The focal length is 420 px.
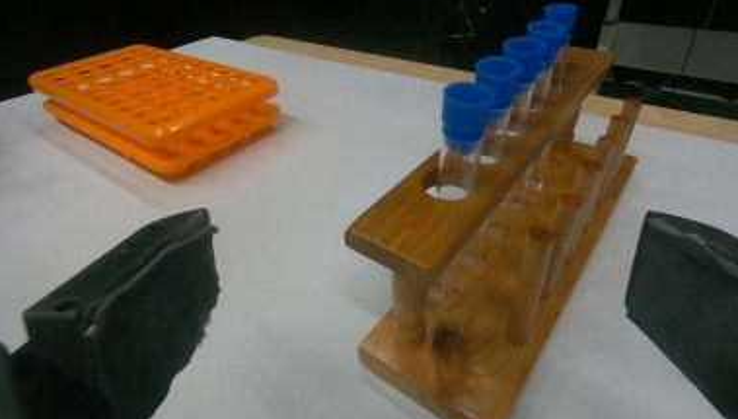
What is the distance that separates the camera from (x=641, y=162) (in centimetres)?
32.1

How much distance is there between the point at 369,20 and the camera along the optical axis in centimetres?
158.4

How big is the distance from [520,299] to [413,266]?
0.062 metres

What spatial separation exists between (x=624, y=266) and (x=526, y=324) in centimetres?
10.2

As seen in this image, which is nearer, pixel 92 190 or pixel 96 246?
pixel 96 246

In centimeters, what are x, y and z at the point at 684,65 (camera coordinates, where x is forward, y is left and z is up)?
(139.2, -106.8, 48.8)

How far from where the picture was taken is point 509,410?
0.537ft

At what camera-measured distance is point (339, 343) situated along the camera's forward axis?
211 millimetres

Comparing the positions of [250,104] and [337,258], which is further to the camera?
[250,104]

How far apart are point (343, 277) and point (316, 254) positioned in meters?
0.027

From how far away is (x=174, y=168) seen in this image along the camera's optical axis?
324mm

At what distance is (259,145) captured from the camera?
0.381 metres

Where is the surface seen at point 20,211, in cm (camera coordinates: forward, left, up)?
(32.0, 26.1, -0.1)

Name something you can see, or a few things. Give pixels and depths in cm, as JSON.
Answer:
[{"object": "wooden rack", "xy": [495, 252], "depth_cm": 23.3}]

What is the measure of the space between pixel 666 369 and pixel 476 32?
1.972 meters

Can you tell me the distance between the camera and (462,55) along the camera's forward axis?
1.905 metres

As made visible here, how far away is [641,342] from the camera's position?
199 mm

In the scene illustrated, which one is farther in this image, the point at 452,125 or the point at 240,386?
the point at 240,386
